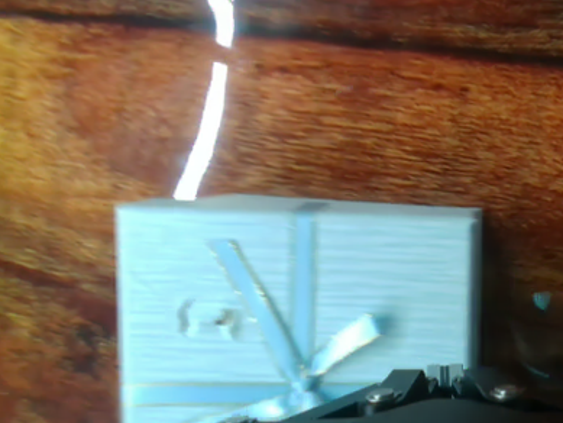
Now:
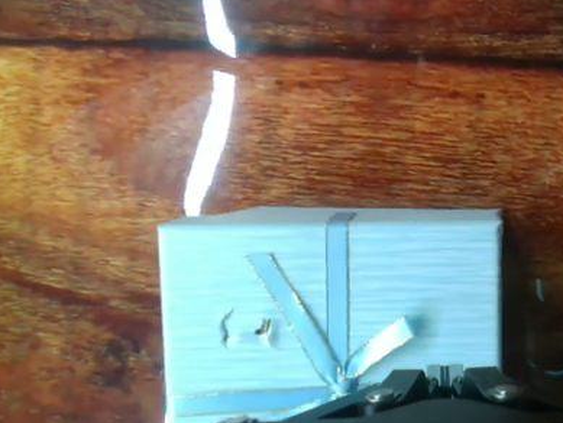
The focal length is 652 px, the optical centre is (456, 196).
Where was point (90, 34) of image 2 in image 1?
[69, 7]
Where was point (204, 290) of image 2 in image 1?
[163, 277]
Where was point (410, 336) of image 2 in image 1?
[376, 335]
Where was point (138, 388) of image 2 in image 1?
[108, 375]
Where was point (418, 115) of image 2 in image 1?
[400, 106]
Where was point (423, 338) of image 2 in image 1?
[390, 337]
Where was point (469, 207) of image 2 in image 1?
[449, 205]
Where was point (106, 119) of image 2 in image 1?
[83, 96]
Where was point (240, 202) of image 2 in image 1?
[217, 188]
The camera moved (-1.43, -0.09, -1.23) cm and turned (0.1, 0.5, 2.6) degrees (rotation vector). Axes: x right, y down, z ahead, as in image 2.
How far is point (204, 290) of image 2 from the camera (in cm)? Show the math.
Match in image 1: (163, 277)
Lens distortion: small
With the camera's turn undone = (163, 277) rotated by (-0.1, -0.5, -2.6) degrees = (160, 292)
Shift in x = 160 - 204 = -44 px
Pixels from centre = 160 - 456 = -296 px
Depth = (focal length * move right - pixels from centre * move ahead) / shift = (652 * (-1.43) - (-296) * (-1.23)) / (-44) = (-932.36 - 364.08) / (-44) = -1296.44 / (-44) = 29.5 cm
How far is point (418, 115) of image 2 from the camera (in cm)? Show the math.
Match in image 1: (400, 106)
Lens distortion: small
With the camera's turn undone = (400, 106) rotated by (-0.1, -0.5, -2.6) degrees = (390, 110)
Shift in x = 390 - 418 = -28 px
Pixels from centre = 390 - 456 = -66 px
Depth = (focal length * move right - pixels from centre * move ahead) / shift = (652 * (-1.43) - (-66) * (-1.23)) / (-28) = (-932.36 - 81.18) / (-28) = -1013.54 / (-28) = 36.2 cm
